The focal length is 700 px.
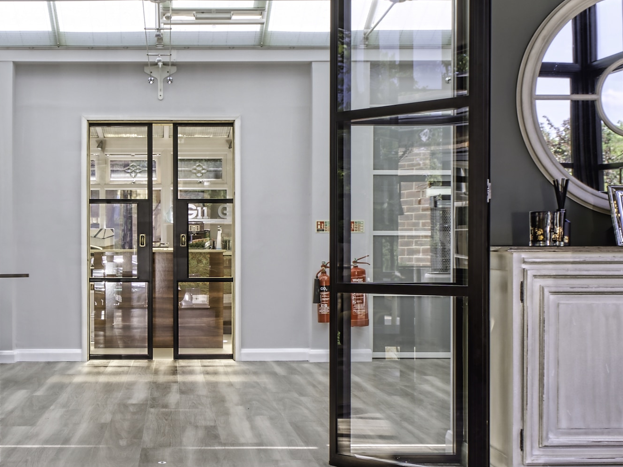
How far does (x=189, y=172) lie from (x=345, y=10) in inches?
150

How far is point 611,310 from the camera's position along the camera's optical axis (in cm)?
304

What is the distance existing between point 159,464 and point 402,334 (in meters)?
1.36

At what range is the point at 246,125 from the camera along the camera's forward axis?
22.1 ft

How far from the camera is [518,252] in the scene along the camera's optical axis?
9.78ft

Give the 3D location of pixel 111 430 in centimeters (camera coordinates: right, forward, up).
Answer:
(-119, 412, -117)

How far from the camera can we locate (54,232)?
6543 millimetres

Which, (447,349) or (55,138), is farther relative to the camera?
(55,138)

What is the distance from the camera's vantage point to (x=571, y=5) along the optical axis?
11.0 feet

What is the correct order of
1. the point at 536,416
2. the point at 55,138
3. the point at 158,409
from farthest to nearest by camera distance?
1. the point at 55,138
2. the point at 158,409
3. the point at 536,416

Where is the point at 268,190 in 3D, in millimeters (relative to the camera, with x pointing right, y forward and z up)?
(-429, 6778, 424)

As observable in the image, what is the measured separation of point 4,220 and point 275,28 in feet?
10.3

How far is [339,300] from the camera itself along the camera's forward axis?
336cm

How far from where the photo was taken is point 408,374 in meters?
3.34

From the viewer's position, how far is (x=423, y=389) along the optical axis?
3.31 metres

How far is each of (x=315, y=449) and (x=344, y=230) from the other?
1.23 m

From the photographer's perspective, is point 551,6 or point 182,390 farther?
point 182,390

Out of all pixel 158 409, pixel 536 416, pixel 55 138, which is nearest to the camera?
pixel 536 416

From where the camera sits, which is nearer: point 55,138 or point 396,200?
point 396,200

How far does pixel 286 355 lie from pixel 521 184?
392cm

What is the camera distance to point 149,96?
21.8 ft

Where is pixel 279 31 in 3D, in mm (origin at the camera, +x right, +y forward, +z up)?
(-302, 6430, 1894)

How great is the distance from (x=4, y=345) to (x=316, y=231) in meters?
3.16
